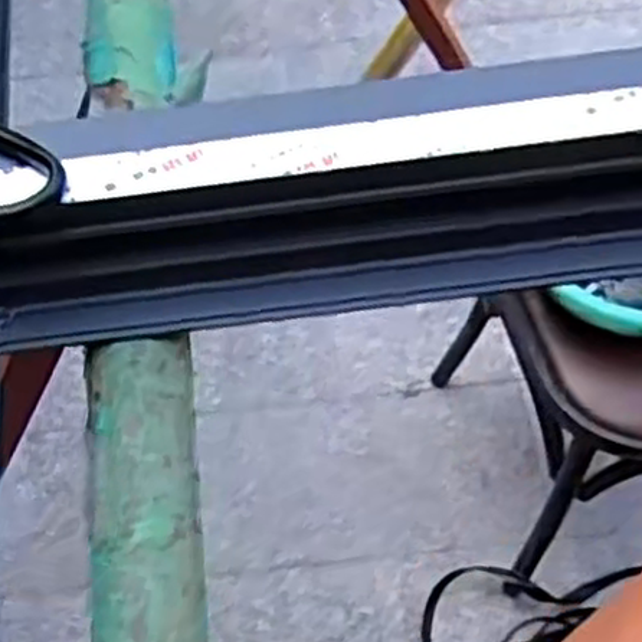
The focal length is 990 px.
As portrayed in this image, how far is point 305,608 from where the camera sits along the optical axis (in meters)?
1.518

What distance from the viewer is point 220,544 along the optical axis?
1591 millimetres

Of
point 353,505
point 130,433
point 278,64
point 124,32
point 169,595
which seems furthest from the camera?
point 278,64

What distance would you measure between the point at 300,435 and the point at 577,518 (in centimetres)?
47.9

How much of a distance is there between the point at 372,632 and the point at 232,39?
158.2cm

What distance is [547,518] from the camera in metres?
1.426

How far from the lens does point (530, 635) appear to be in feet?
4.814

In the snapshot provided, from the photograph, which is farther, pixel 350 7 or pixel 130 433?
pixel 350 7

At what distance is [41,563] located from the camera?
1620 millimetres

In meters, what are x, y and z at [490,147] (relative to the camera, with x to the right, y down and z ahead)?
(0.072, -0.073, 0.444)

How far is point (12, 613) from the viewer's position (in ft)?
4.905

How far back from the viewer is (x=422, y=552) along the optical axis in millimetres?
1572

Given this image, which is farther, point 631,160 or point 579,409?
point 579,409

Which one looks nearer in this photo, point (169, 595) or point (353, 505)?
point (169, 595)

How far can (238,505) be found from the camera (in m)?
1.636

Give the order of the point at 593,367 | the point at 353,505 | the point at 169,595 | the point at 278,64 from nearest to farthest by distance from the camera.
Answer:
the point at 169,595 → the point at 593,367 → the point at 353,505 → the point at 278,64

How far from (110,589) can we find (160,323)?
0.438 feet

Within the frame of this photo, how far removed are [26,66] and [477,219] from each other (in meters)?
1.983

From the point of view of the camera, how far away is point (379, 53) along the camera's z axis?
2295mm

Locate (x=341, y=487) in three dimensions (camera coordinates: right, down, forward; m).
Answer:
(0.035, 0.280, 1.645)

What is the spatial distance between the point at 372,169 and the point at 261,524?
48.79 inches

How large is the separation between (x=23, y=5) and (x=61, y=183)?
2305mm

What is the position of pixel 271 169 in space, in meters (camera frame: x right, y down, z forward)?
(-0.022, -0.065, 0.442)
